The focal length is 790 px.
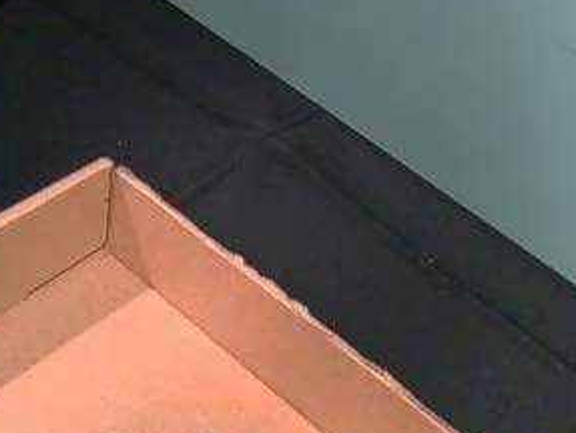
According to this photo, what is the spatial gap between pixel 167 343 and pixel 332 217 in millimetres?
94

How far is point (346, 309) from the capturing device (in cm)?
29.1

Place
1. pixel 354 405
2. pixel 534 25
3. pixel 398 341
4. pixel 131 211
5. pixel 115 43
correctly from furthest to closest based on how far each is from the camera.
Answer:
pixel 534 25
pixel 115 43
pixel 398 341
pixel 131 211
pixel 354 405

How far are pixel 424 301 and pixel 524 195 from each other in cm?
37.0

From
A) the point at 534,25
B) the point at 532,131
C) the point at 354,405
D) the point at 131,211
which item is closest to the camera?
the point at 354,405

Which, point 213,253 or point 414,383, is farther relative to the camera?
point 414,383

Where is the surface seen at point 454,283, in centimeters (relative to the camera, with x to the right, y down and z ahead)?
(6.4, 2.6, 31.3)

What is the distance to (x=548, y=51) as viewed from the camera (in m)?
0.578

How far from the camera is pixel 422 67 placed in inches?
25.59

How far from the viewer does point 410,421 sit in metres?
0.225

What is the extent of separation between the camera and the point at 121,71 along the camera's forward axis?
13.85 inches

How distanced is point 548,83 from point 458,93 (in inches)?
2.91

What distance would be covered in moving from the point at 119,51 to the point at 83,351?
0.541 ft

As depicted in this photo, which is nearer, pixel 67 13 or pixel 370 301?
pixel 370 301

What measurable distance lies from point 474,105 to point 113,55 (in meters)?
0.355

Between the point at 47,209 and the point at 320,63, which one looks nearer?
the point at 47,209

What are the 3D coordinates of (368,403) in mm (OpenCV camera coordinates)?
(23, 55, 232)

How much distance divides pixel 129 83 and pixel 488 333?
18.4cm

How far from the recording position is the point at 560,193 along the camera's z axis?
62.3 centimetres

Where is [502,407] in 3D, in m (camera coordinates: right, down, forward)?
(0.075, 0.067, 0.278)

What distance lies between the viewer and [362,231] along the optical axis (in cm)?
31.9

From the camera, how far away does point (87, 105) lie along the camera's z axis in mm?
332

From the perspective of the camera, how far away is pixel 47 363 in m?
0.241
